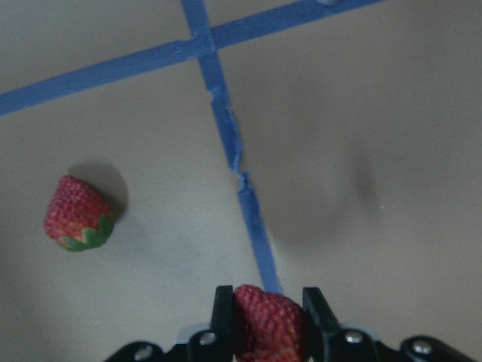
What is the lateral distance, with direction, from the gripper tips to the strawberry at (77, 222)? 89 millimetres to the left
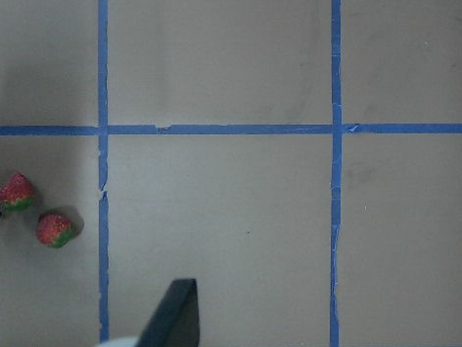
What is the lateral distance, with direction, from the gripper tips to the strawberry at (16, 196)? 294 millimetres to the left
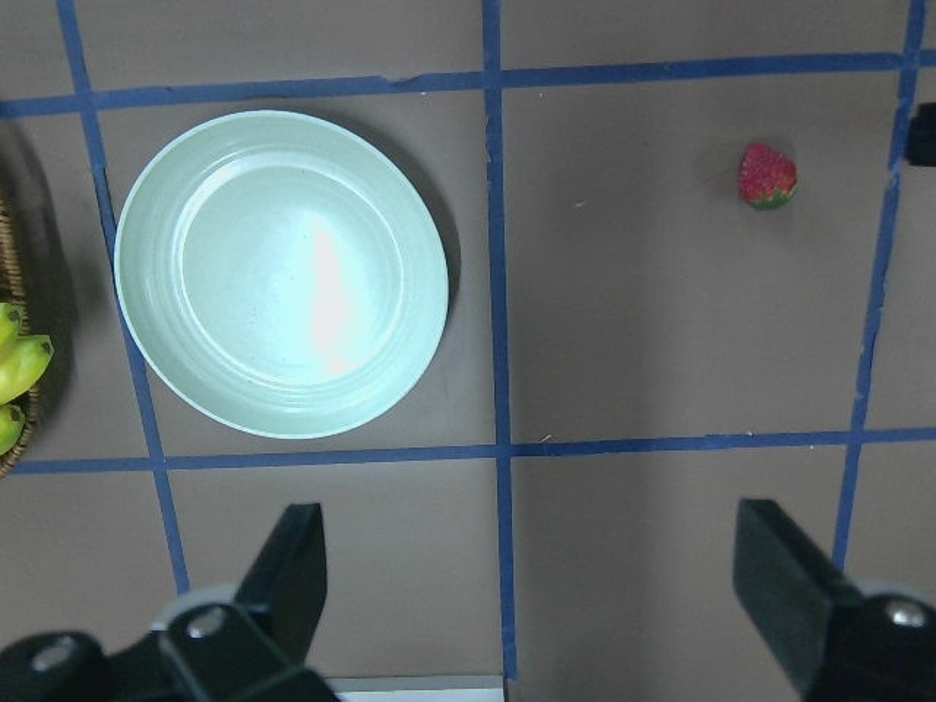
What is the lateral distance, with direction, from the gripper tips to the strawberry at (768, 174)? 145 millimetres to the right
